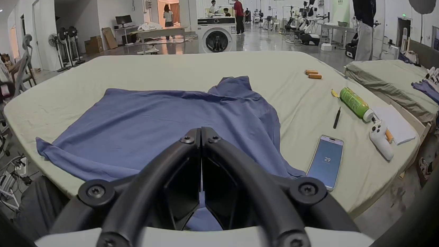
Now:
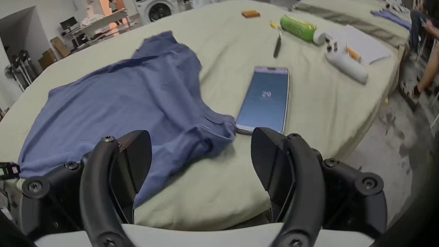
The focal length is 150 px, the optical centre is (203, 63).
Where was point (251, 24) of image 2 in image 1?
[314, 87]
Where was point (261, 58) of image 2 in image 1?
[324, 127]
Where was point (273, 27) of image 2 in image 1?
[333, 96]
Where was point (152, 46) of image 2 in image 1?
[231, 87]
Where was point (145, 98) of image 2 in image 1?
[229, 140]
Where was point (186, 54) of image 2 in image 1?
[265, 106]
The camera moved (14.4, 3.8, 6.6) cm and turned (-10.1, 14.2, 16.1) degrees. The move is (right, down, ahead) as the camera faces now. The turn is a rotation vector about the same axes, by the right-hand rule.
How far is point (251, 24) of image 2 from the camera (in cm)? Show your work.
Match in image 1: (314, 87)
Lens distortion: too large to triangulate
Estimated depth ~ 56.4 cm
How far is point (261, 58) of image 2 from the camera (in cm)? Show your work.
Match in image 1: (324, 127)
Lens distortion: too large to triangulate
Estimated depth ~ 33.9 cm
